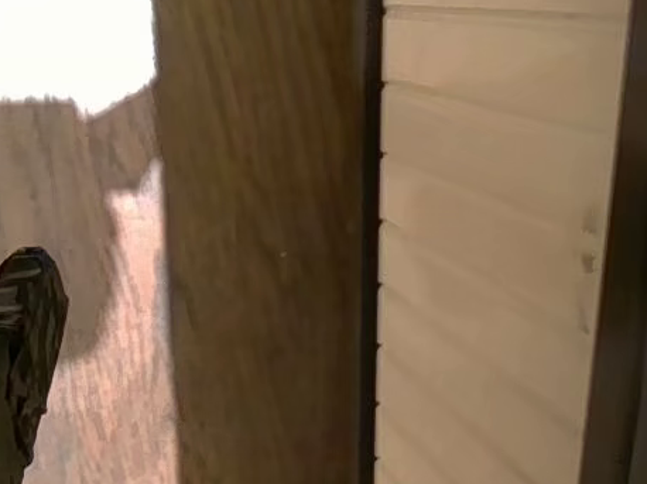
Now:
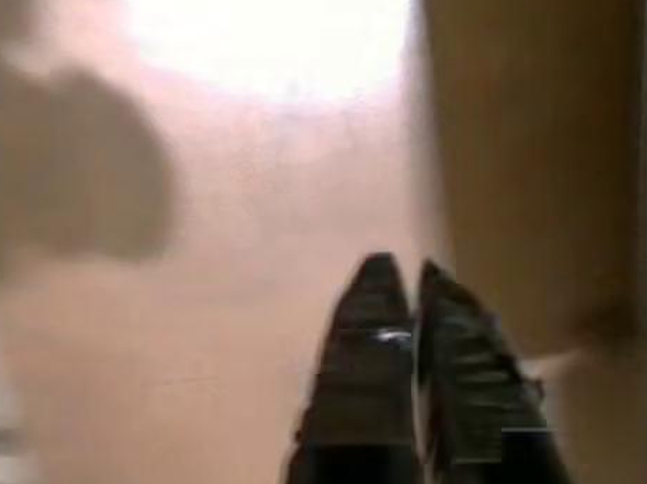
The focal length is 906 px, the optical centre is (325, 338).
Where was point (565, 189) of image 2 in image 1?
[264, 443]
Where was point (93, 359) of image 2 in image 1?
out of view
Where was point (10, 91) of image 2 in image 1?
out of view
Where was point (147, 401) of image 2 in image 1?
out of view
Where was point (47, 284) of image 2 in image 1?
out of view
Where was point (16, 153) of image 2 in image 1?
out of view
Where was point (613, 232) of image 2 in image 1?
out of view
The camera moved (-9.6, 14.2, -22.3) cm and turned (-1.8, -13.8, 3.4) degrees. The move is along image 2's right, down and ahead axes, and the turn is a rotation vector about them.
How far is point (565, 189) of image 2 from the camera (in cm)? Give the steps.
Same point in image 1: (264, 443)
Lens distortion: small
Without the rotation = (264, 443) rotated by (1.8, 13.8, -3.4) degrees = (489, 412)
Shift in y = 412 − 189 = 223 px
Pixels from centre = 412 − 338 = 74 px
Depth = (focal length × move down − pixels from centre × move ahead) ÷ shift = (906 × 14.2 − 74 × (-22.3)) ÷ 223 = (12865.2 − (-1650.2)) ÷ 223 = 14515.4 ÷ 223 = 65.1 cm
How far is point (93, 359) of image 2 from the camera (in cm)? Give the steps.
Same point in image 1: out of view, so can't triangulate
Depth by eye ≈ 63.9 cm
